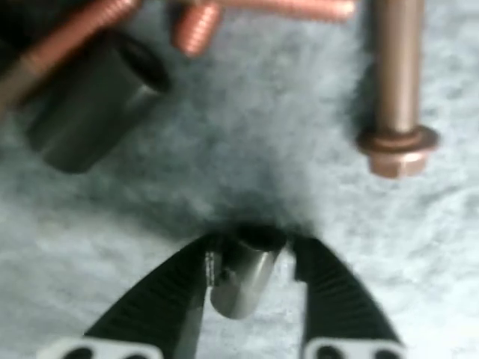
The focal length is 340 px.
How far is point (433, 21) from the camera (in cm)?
7.4
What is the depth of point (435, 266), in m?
0.120
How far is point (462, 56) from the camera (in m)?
0.078
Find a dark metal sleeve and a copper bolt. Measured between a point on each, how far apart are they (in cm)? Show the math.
Dark metal sleeve: at (105, 90), depth ≈ 7.3 cm
Copper bolt: at (102, 14), depth ≈ 7.0 cm
Offset across the image ≈ 1.5 cm
Depth offset = 7.3 - 7.0 = 0.3 cm
Total distance = √(offset across the image² + depth offset²) = √(1.5² + 0.3²) = 1.5 cm
